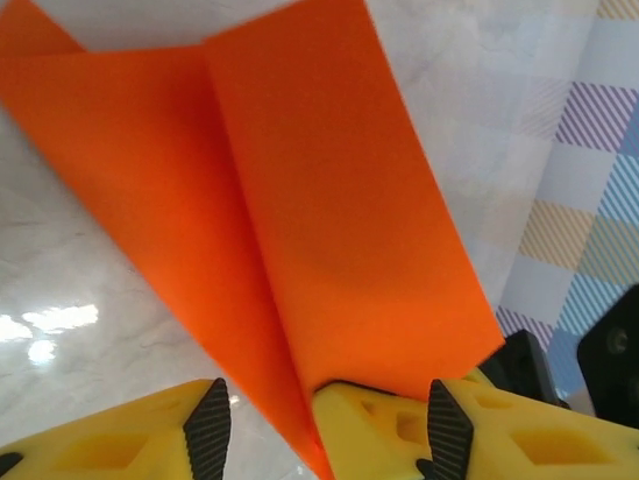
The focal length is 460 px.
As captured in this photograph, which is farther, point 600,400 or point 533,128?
point 533,128

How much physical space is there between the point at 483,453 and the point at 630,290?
0.118 m

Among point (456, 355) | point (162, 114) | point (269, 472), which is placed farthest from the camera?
point (269, 472)

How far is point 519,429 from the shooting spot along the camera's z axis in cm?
7.1

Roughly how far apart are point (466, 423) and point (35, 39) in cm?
10.8

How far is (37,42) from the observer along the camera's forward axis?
0.302ft

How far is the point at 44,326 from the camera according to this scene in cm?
11.4

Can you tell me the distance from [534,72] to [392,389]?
38.1cm

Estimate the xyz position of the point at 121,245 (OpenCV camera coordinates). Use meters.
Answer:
(-0.053, 0.001, 0.122)

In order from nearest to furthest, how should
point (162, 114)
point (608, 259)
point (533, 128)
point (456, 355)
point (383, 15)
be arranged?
point (162, 114) < point (456, 355) < point (383, 15) < point (533, 128) < point (608, 259)

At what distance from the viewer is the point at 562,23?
44.6 centimetres

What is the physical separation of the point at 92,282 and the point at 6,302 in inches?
0.79

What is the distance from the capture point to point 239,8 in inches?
5.09

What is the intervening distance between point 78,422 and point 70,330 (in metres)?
0.054

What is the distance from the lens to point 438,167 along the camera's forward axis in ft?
0.964

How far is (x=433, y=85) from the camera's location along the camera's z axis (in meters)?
0.250

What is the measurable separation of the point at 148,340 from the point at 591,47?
70.0 centimetres

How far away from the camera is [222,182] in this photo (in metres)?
0.132

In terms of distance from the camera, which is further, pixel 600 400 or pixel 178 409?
pixel 600 400

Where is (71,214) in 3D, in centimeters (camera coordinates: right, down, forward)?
(-6.0, -0.6, 11.0)

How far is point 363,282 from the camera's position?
0.405ft

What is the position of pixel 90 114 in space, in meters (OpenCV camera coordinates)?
(-0.051, -0.028, 0.102)

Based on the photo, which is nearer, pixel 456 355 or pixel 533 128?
pixel 456 355
